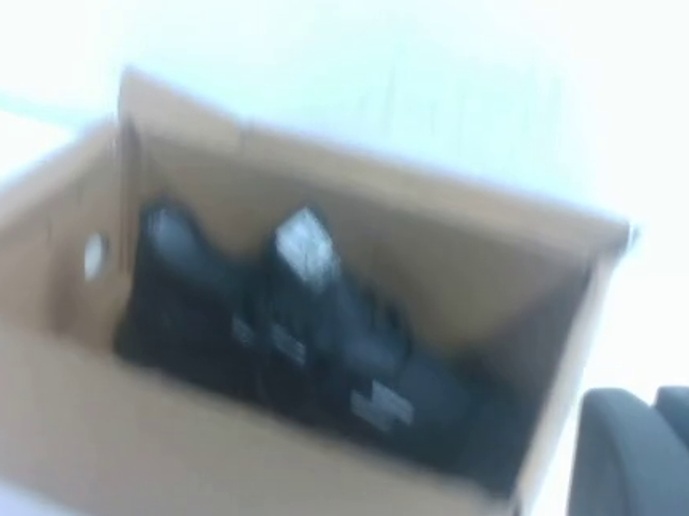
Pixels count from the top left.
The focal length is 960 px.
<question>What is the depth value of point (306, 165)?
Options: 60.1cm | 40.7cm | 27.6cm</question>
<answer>60.1cm</answer>
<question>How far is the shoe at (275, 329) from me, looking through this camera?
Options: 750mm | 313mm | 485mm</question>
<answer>485mm</answer>
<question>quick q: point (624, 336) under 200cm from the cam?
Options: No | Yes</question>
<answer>Yes</answer>
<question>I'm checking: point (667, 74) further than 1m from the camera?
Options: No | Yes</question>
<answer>No</answer>
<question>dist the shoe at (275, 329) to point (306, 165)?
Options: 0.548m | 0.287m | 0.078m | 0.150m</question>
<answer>0.150m</answer>
